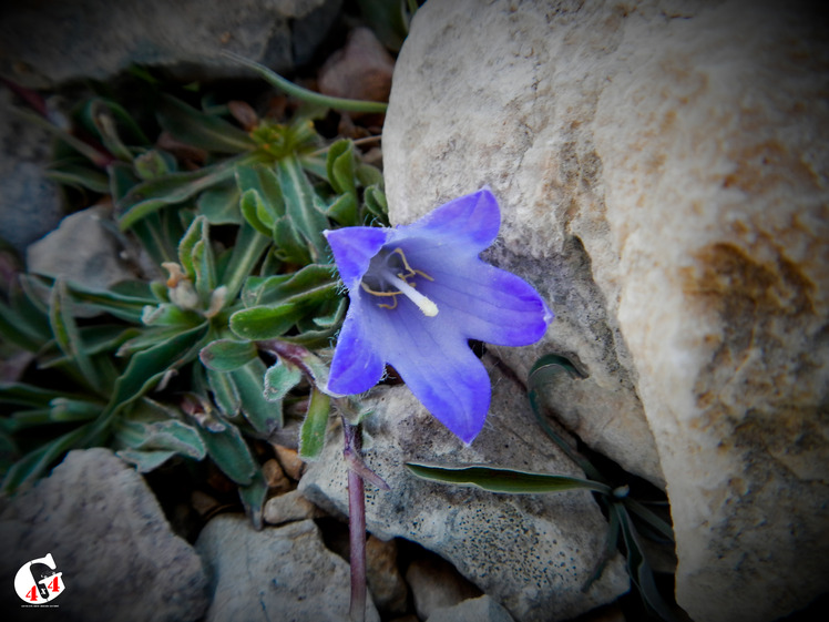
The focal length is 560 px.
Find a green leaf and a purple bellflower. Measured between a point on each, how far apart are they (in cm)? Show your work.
Green leaf: at (503, 480), depth ≈ 8.5 cm
Purple bellflower: at (431, 309), depth ≈ 8.0 cm
Gap across the image ≈ 2.8 cm
Depth gap = 8.5 − 8.0 = 0.5 cm
Distance = √(gap across the image² + depth gap²) = √(2.8² + 0.5²) = 2.8 cm
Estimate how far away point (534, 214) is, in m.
0.083
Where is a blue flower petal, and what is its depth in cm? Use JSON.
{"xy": [433, 365], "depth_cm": 8.4}
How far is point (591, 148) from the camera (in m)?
0.078
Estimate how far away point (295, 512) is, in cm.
10.1
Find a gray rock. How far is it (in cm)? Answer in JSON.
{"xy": [474, 519], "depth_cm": 8.9}
